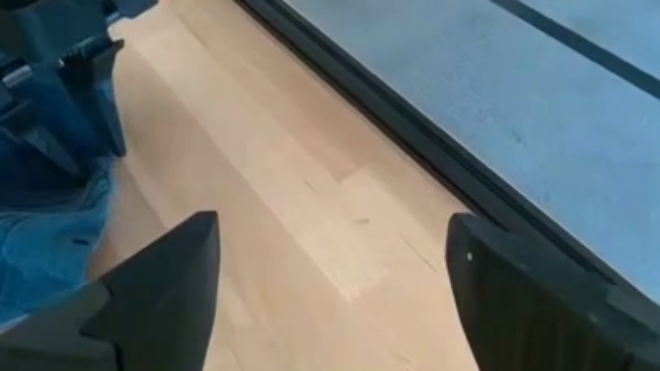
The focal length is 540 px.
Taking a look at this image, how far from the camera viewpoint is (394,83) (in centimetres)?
172.9

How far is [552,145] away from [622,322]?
5.379 feet

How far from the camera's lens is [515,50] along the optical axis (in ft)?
6.035

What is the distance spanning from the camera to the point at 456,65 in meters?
1.789

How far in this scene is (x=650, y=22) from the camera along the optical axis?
6.358 feet

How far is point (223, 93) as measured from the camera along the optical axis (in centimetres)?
41.4

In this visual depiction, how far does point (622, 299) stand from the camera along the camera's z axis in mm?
76

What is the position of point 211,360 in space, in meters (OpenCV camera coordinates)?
(-0.066, 0.096, 0.295)

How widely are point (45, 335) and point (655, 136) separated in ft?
6.068

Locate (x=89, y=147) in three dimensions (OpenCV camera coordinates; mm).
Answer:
(-160, -25, 342)

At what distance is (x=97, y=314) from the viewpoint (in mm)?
64

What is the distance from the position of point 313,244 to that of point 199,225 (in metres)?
0.245

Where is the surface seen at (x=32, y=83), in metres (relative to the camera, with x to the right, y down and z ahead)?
(-0.177, -0.060, 0.300)

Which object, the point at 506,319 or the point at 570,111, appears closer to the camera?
the point at 506,319

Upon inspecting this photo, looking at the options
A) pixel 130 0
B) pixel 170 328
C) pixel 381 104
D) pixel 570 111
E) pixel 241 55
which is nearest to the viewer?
pixel 170 328

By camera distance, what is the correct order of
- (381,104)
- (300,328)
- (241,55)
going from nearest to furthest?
(300,328) < (381,104) < (241,55)

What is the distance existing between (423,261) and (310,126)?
130 millimetres

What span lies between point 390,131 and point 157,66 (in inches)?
7.87

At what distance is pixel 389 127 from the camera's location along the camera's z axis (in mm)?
391

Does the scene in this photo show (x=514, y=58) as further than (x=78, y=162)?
Yes

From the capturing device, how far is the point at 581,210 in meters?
1.463

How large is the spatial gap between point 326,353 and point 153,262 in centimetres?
23.6

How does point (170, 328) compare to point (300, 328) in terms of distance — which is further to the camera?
point (300, 328)
